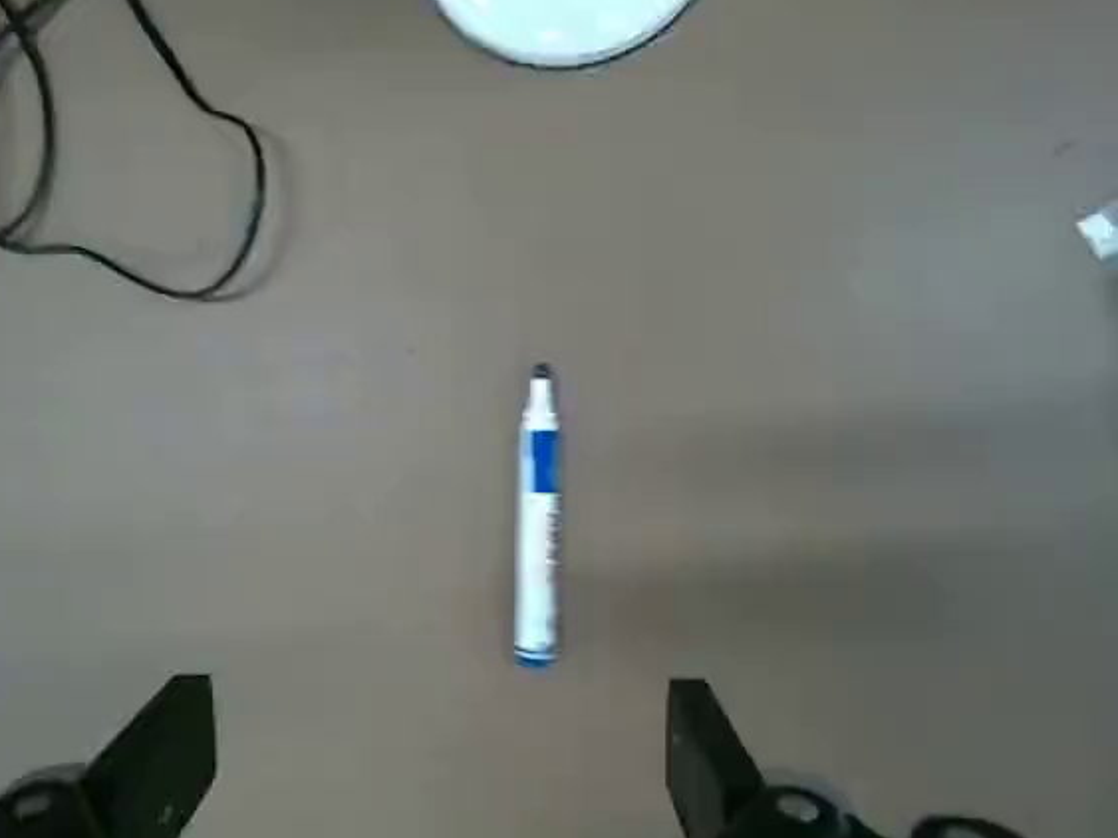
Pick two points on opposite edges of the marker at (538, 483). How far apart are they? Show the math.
Physical size ≈ 13.7 cm
Endpoints: (535, 666), (540, 366)
Size in the image = √((540 - 535)² + (666 - 366)²) = 300 px
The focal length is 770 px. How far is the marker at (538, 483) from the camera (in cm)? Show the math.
Distance = focal length · physical size / size in the image = 770 · 13.7 / 300 = 35.2 cm
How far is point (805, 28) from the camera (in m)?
0.34
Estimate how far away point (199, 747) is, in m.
0.13
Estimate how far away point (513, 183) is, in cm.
35.2
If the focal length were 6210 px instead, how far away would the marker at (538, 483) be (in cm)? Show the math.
Distance = focal length · physical size / size in the image = 6210 · 13.7 / 300 = 283.6 cm
